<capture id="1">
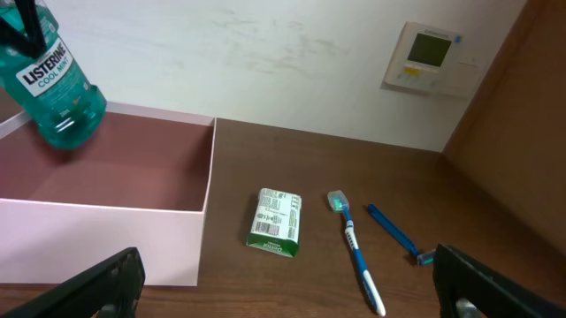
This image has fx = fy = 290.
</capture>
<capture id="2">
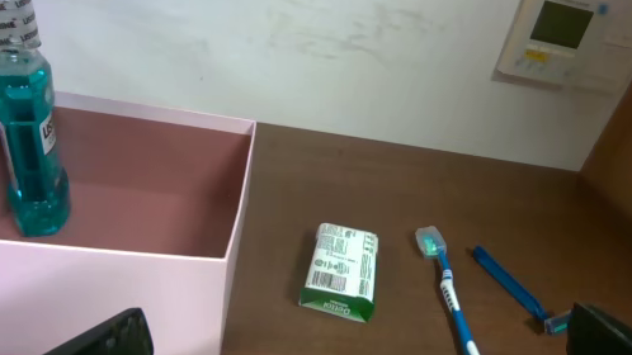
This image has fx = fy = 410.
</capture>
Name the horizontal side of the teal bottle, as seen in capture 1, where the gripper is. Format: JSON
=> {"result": "right"}
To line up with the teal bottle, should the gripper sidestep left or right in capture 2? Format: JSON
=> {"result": "left"}
